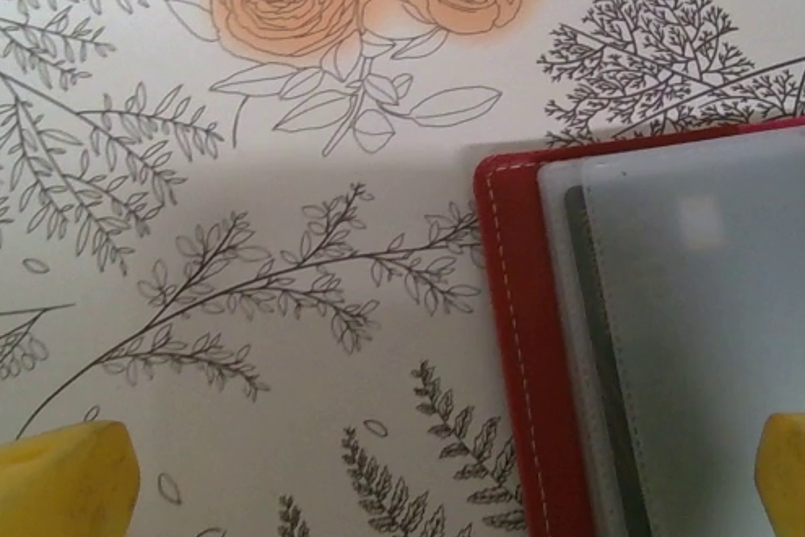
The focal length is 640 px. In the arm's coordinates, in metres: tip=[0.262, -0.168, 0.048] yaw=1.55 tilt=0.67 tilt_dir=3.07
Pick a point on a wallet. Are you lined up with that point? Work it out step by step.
Wallet: pixel (693, 285)
Spot straight below the gripper: (441, 421)
Error right in the picture ≈ 0.048 m
Error up in the picture ≈ 0.026 m
Picture right, in the arm's axes = (cos(yaw), sin(yaw)) = (cos(1.55), sin(1.55)) = (0.021, 1.000)
Picture up, in the arm's axes = (-sin(yaw), cos(yaw)) = (-1.000, 0.021)
Move = error right × picture right + error up × picture up = 0.048 × (0.021, 1.000) + 0.026 × (-1.000, 0.021) = (-0.025, 0.049) m
New position = tip + move = (0.262, -0.168) + (-0.025, 0.049) = (0.237, -0.119) m
Distance to move = √((-0.025)² + 0.049²) = 0.055 m
Lined up (within 0.02 m)? 0.055 ≥ 0.02, so no
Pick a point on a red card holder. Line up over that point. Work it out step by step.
Red card holder: pixel (526, 314)
Spot straight below the gripper: (441, 421)
Error right in the picture ≈ 0.017 m
Error up in the picture ≈ 0.021 m
Picture right, in the arm's axes = (cos(yaw), sin(yaw)) = (cos(1.55), sin(1.55)) = (0.021, 1.000)
Picture up, in the arm's axes = (-sin(yaw), cos(yaw)) = (-1.000, 0.021)
Move = error right × picture right + error up × picture up = 0.017 × (0.021, 1.000) + 0.021 × (-1.000, 0.021) = (-0.021, 0.017) m
New position = tip + move = (0.262, -0.168) + (-0.021, 0.017) = (0.241, -0.151) m
Distance to move = √((-0.021)² + 0.017²) = 0.027 m
Lined up before moving (within 0.02 m)? 0.027 ≥ 0.02, so no
